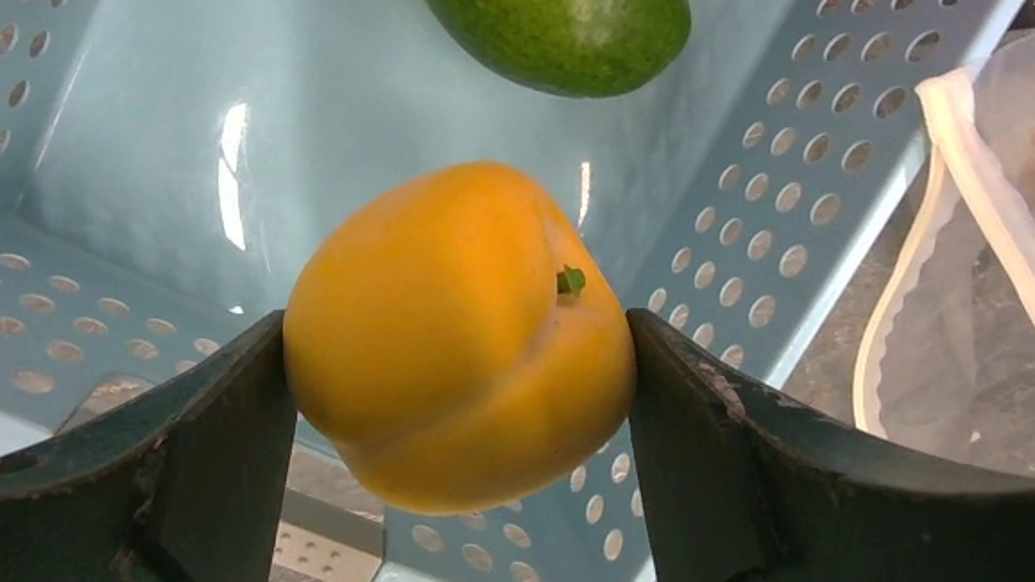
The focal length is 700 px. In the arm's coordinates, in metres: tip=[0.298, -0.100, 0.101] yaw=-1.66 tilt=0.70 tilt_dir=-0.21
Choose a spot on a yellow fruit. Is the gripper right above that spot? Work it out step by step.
Yellow fruit: at (459, 382)
Where the gripper would land: (461, 323)
Gap right in the image ≈ -0.004 m
Gap up in the image ≈ 0.004 m
Image right, in the arm's axes = (cos(yaw), sin(yaw)) = (cos(-1.66), sin(-1.66)) = (-0.089, -0.996)
Image up, in the arm's axes = (-sin(yaw), cos(yaw)) = (0.996, -0.089)
Move = gap right × image right + gap up × image up = -0.004 × (-0.089, -0.996) + 0.004 × (0.996, -0.089) = (0.004, 0.004) m
New position = tip + move = (0.298, -0.100) + (0.004, 0.004) = (0.302, -0.096) m
Distance to move = √(0.004² + 0.004²) = 0.006 m
Lined up (within 0.02 m)? 0.006 < 0.02, so yes
